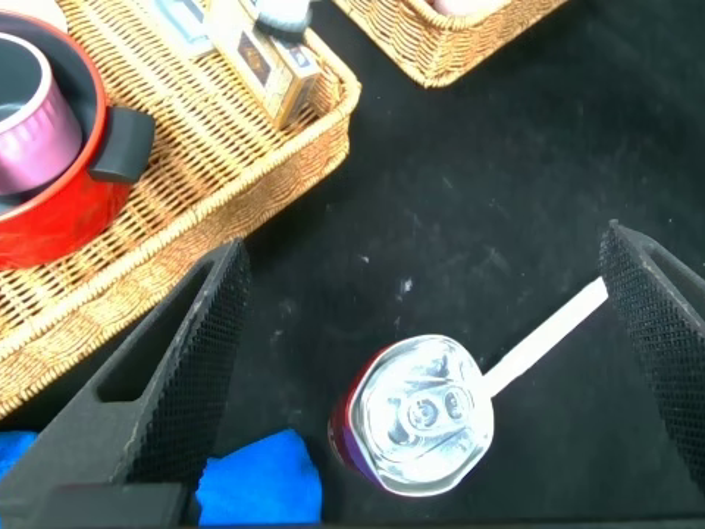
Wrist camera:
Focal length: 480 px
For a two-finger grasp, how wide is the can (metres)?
0.051

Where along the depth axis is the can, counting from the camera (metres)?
0.163

